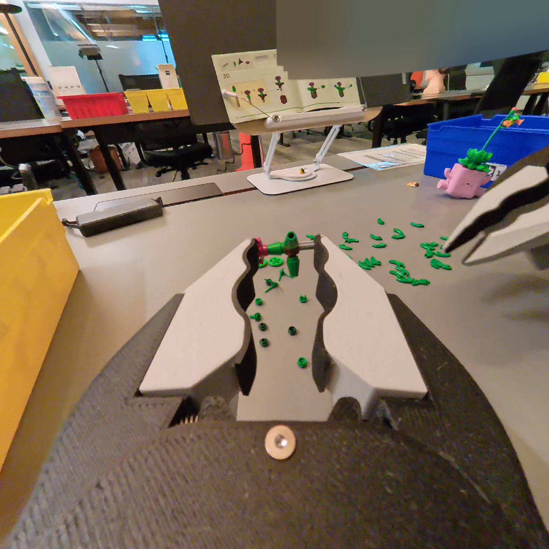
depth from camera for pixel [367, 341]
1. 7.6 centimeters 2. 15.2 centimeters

1

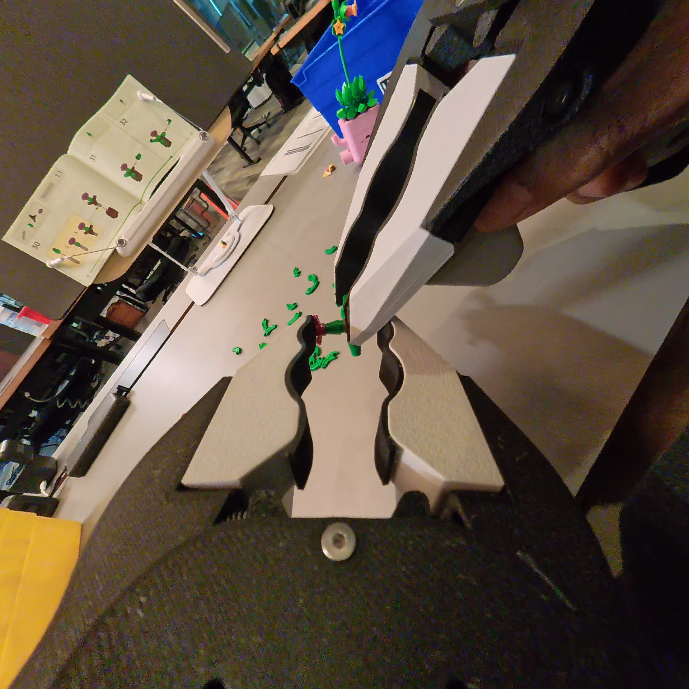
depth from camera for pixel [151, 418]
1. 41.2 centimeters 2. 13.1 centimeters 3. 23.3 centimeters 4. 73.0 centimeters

1

